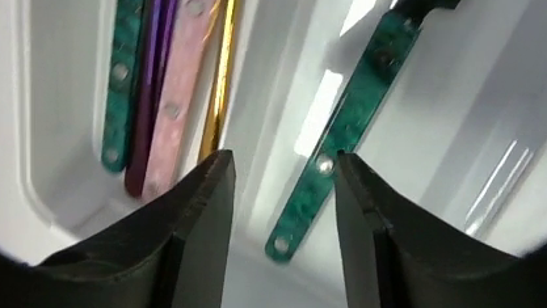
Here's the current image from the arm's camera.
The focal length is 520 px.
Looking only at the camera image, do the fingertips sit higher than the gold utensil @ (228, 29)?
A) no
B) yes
A
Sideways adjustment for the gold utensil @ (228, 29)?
Left by 0.019 m
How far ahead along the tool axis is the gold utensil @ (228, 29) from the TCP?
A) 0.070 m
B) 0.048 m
B
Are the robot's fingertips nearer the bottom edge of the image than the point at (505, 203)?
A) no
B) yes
A
